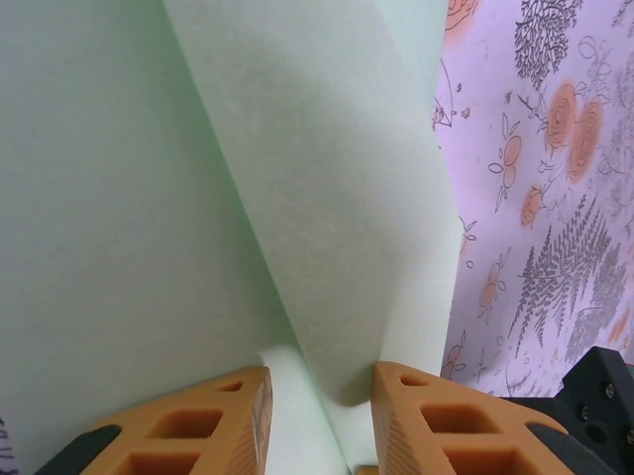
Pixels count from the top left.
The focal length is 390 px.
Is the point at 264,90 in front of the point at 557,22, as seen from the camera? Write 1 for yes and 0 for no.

1

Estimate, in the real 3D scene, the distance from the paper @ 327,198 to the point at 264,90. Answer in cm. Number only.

2.4

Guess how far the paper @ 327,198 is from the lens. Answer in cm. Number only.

7.8

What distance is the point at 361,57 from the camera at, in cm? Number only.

7.1

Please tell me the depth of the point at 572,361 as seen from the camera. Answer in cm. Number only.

32.1

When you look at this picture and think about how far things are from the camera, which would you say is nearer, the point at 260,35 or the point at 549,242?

point at 260,35

